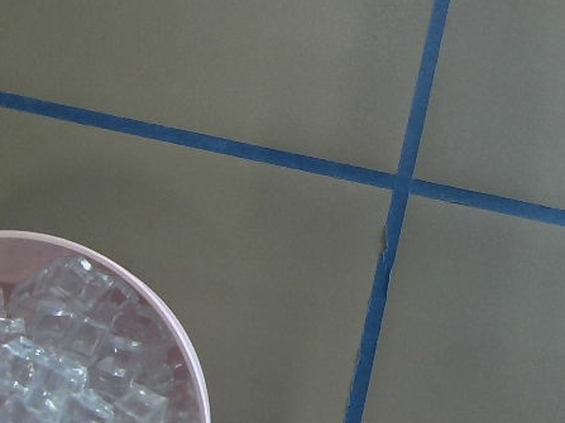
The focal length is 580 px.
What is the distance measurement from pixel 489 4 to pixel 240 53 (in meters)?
0.166

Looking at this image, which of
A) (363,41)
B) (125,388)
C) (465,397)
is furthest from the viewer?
(363,41)

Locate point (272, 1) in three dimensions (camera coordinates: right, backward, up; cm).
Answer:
(-0.7, -38.7, 14.0)

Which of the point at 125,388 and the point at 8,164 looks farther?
the point at 8,164

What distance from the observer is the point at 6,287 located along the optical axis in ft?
1.126

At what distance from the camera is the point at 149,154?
0.386 meters

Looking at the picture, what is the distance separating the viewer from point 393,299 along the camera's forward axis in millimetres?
363

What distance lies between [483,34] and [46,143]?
0.296m

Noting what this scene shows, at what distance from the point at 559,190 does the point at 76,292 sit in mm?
293

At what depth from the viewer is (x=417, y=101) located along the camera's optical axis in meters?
0.372

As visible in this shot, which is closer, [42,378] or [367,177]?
[42,378]

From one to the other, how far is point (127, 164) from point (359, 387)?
0.205 m

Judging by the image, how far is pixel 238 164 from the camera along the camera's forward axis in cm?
38.0

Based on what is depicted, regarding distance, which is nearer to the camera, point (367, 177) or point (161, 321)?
point (161, 321)

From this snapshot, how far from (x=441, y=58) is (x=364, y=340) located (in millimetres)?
187

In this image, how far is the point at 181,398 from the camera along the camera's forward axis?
1.040ft

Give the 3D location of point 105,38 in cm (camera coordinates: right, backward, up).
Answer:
(-11.9, -39.6, 11.7)

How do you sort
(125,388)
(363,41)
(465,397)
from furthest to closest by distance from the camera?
1. (363,41)
2. (465,397)
3. (125,388)

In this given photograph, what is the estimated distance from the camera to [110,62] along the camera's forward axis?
0.394 meters

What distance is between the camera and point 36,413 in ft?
1.044

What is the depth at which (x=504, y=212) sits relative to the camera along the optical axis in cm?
36.1

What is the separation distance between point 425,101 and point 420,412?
194 mm

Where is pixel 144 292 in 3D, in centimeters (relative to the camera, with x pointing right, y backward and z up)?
(-6.5, -27.9, -3.8)
